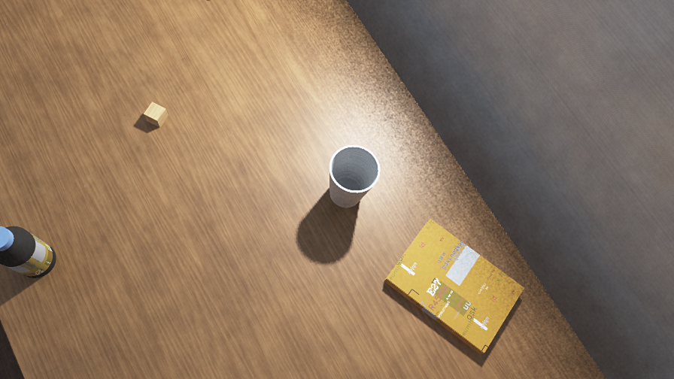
The Euclidean distance from the spot at pixel (x=2, y=343) to the cup near (x=352, y=174) measures 134.6 cm.
The range from the camera to the book near (x=455, y=286) is 87.7 cm.
By my estimate, the block near (x=156, y=114) is 91.2 cm from the camera.
Between the spot at pixel (x=389, y=282) and the spot at pixel (x=551, y=286), the nearer to the camera turns out to be the spot at pixel (x=389, y=282).
By my estimate, the cup near (x=352, y=174) is 92.1 cm from the camera.
The distance from the block near (x=156, y=114) to the spot at pixel (x=427, y=290) is 52.0 cm.
The spot at pixel (x=268, y=54) appears at a camera distance of 100.4 cm.
The spot at pixel (x=427, y=290) lies at roughly 87.0 cm from the camera.
